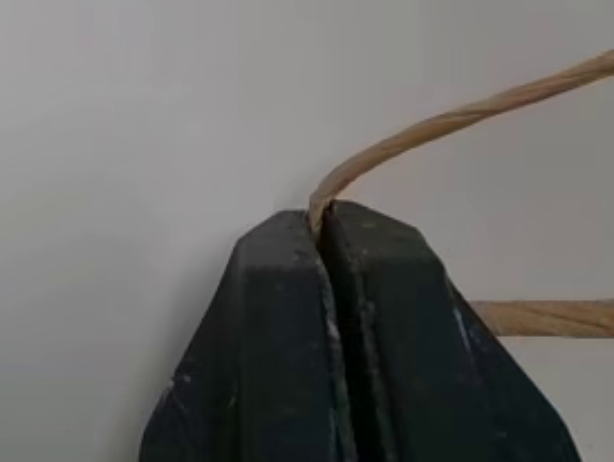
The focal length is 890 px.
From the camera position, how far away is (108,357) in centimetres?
9.3

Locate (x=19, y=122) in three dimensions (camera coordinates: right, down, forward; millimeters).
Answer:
(-31, -12, 92)

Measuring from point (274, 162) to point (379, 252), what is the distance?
0.103 ft

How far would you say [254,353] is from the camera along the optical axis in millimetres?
69

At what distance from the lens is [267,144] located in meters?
0.11

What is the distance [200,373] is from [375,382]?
0.01 m

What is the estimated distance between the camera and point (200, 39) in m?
0.11

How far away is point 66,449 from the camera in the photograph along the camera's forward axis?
0.09 metres

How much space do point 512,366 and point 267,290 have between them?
0.02 metres

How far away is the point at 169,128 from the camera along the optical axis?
102mm

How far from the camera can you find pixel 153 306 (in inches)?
3.80

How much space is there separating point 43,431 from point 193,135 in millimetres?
37

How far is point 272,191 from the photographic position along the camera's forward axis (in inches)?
4.24

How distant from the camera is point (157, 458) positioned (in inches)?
2.52

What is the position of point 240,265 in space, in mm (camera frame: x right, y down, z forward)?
(-6, 3, 77)

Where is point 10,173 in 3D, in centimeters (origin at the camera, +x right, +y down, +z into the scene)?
(-3.1, -0.6, 9.0)
